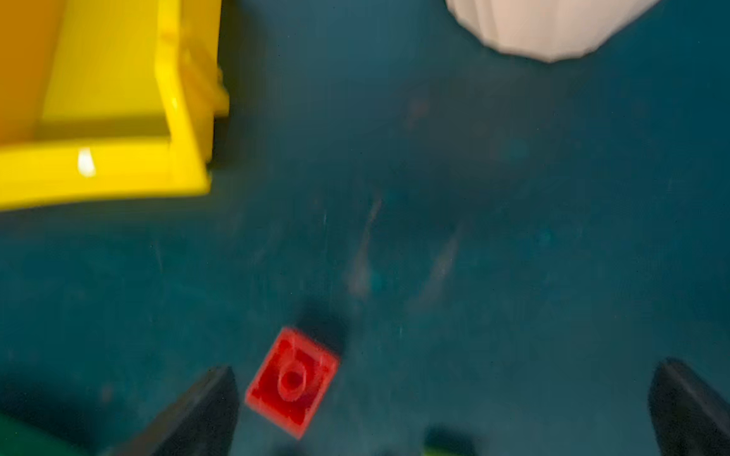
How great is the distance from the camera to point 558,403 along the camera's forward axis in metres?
0.242

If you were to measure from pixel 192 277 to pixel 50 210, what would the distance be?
92mm

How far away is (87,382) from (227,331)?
71 mm

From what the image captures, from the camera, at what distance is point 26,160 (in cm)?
23.4

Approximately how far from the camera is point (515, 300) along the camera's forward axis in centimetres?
25.4

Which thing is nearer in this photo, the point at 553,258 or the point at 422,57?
the point at 553,258

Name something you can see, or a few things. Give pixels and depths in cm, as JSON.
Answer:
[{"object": "red square brick", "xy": [291, 381], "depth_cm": 23.6}]

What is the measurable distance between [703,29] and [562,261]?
8.66 inches

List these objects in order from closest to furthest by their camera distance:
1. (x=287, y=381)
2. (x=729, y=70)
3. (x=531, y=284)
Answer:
(x=287, y=381) < (x=531, y=284) < (x=729, y=70)

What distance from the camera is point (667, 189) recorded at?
0.262m

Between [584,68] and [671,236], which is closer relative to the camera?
[671,236]

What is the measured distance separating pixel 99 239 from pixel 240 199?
0.079 metres

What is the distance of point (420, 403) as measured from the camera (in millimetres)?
247

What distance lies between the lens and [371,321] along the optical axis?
257 mm

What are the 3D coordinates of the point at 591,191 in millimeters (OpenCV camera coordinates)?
(151, -22, 265)

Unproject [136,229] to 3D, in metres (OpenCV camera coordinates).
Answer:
(-0.130, -0.002, 0.273)

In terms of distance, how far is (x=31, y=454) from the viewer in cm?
23.4

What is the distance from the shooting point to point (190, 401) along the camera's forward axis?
93 mm
